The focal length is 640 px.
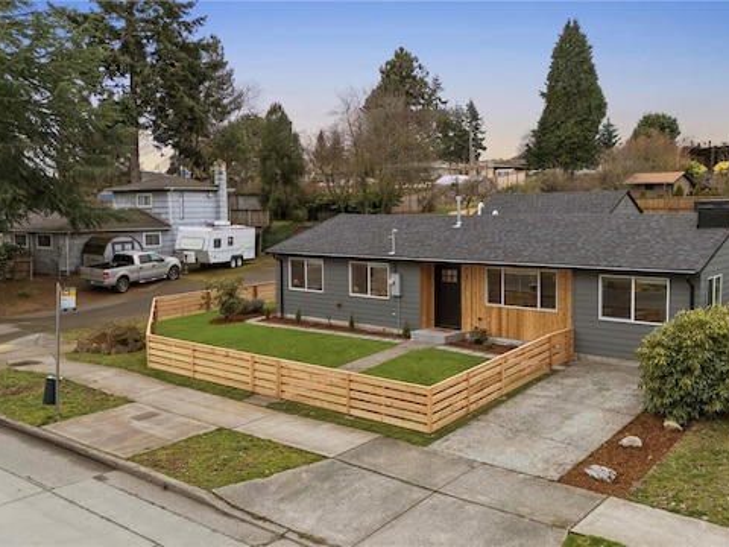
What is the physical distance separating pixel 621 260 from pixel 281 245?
39.9ft

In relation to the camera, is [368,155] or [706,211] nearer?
[706,211]

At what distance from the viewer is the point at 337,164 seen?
4557 centimetres

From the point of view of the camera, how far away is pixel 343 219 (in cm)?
2440

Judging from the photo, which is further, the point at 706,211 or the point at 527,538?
the point at 706,211

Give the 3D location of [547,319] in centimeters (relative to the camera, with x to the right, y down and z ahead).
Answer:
(486, 123, 1685)

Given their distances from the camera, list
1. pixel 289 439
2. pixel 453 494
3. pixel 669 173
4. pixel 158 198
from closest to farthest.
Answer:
pixel 453 494, pixel 289 439, pixel 158 198, pixel 669 173

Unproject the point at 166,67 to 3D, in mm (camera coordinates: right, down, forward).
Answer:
(-13399, -13968, 44770)

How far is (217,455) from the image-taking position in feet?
35.5

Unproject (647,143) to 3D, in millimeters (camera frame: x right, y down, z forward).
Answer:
(26601, -12203, 58990)

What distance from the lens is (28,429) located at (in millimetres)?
12587

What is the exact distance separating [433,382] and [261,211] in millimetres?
31706

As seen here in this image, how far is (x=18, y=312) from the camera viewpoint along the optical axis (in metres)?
28.0

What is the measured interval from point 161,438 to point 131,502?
2.52 meters

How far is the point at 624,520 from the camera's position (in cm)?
785

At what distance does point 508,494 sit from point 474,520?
94 cm

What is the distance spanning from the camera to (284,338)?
19734 mm

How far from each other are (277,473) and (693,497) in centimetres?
594

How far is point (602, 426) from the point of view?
37.2 feet

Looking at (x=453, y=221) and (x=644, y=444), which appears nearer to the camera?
(x=644, y=444)

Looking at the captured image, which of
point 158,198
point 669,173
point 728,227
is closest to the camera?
point 728,227

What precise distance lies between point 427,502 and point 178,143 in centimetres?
4368

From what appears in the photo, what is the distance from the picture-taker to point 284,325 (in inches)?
860
